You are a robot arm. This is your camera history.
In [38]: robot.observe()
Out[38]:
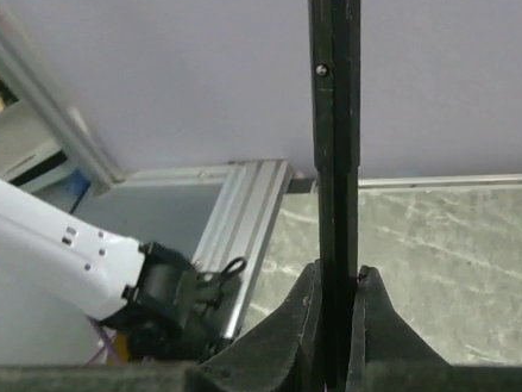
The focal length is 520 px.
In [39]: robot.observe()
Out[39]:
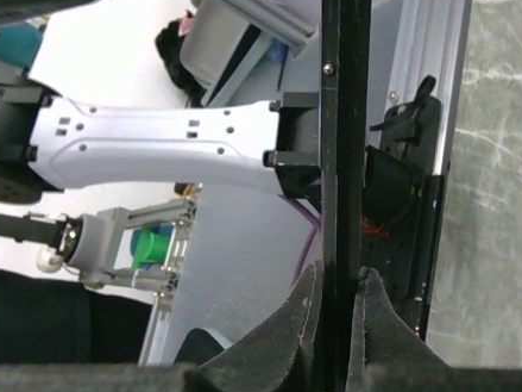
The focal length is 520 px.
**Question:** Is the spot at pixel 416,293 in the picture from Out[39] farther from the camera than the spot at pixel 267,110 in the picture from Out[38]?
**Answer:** No

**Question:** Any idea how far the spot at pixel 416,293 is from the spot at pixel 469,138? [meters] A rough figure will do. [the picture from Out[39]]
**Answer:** 0.15 metres

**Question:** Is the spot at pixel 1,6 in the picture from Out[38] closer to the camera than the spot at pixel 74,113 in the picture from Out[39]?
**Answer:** No

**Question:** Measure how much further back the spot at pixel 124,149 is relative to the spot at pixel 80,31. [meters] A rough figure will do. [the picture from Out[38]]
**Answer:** 0.14 metres

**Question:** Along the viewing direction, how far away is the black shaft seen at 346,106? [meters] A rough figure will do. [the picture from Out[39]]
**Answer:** 0.10 metres

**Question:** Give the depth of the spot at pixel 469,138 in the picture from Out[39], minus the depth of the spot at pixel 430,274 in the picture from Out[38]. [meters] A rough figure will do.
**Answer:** -0.12 metres

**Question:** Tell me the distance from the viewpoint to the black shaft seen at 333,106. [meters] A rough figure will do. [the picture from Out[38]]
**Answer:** 0.10 metres

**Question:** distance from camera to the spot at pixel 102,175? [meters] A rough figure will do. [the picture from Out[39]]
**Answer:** 0.44 metres

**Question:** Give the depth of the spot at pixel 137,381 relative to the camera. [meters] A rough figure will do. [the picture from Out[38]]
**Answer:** 0.04 metres

